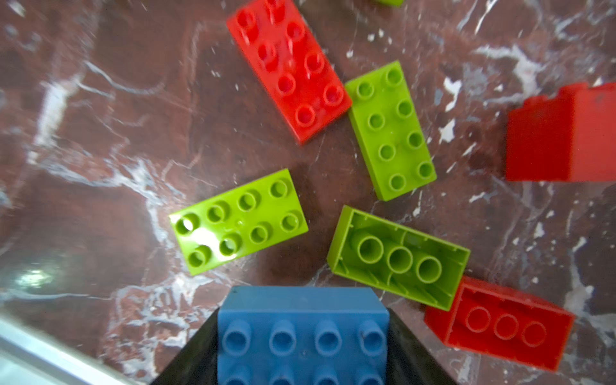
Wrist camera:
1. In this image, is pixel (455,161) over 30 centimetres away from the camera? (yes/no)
no
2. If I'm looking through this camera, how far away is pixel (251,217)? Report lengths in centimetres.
10.8 centimetres
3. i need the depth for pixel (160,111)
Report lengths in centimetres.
12.3 centimetres
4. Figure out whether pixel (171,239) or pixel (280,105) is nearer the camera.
pixel (280,105)
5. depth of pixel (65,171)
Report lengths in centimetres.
12.3 centimetres
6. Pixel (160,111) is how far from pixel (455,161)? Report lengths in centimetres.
17.4 centimetres
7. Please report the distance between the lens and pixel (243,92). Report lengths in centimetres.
12.3 centimetres
